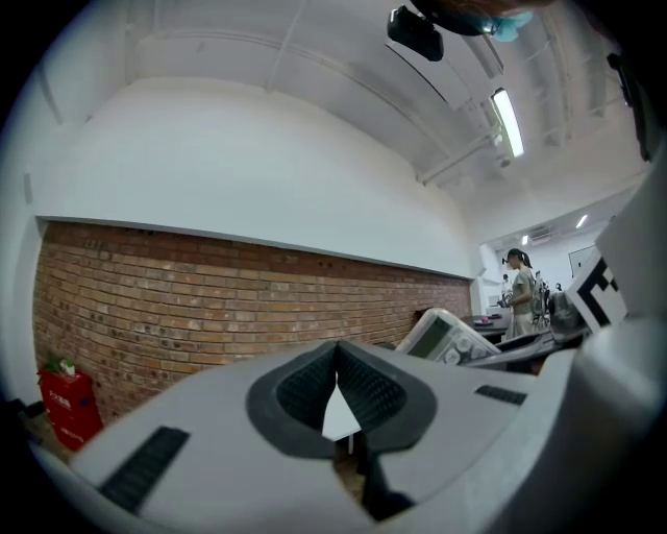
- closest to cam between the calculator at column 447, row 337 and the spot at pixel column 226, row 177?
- The calculator at column 447, row 337
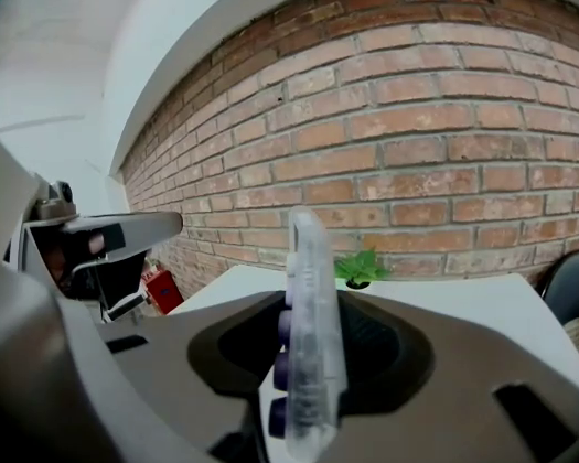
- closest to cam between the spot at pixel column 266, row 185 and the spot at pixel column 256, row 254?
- The spot at pixel column 266, row 185
